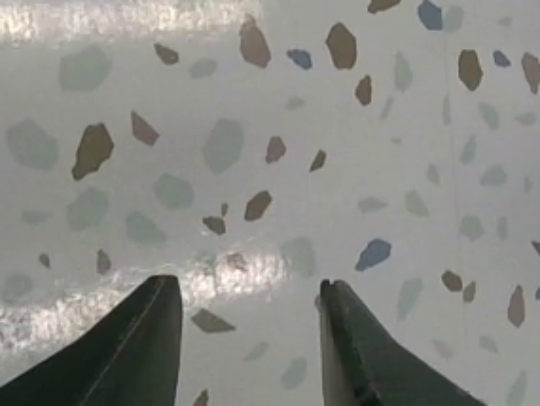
<question>What is the distance between the camera and the spot at pixel (395, 122)? No need to be exact.</question>
<answer>12 inches</answer>
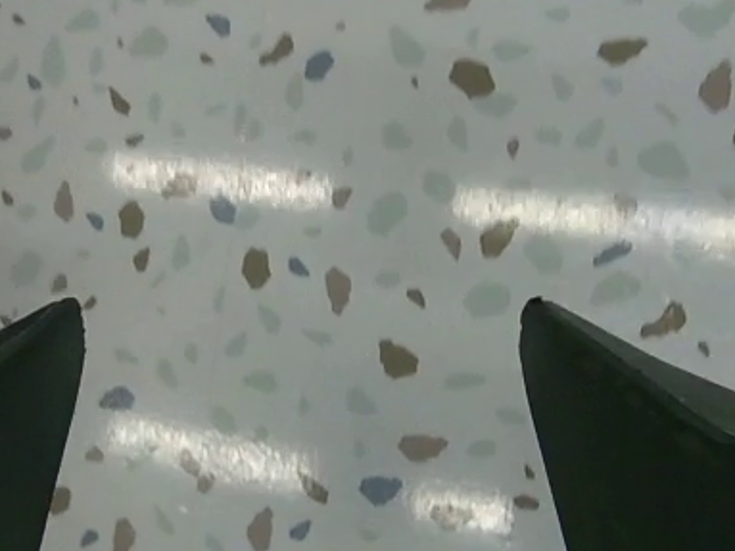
<question>What is the distance between the camera and the spot at pixel (302, 488)? No need to be exact.</question>
<answer>14 inches</answer>
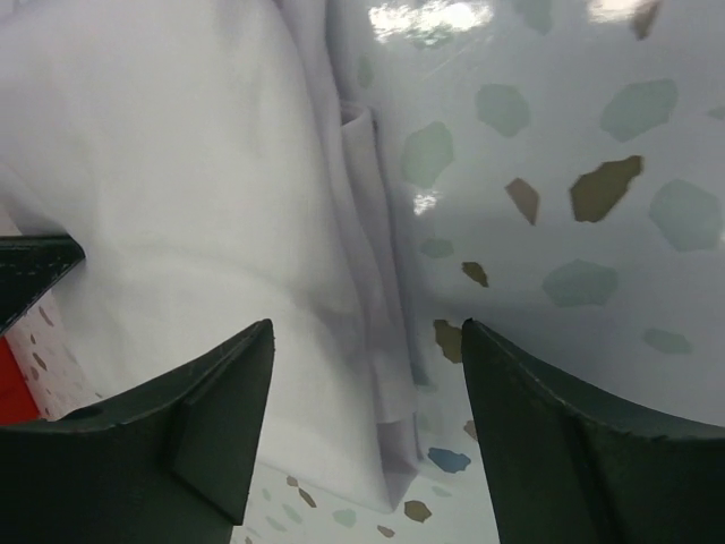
<question>What is the distance between the camera and the spot at pixel (515, 308)? No need to be exact.</question>
<answer>6 inches</answer>
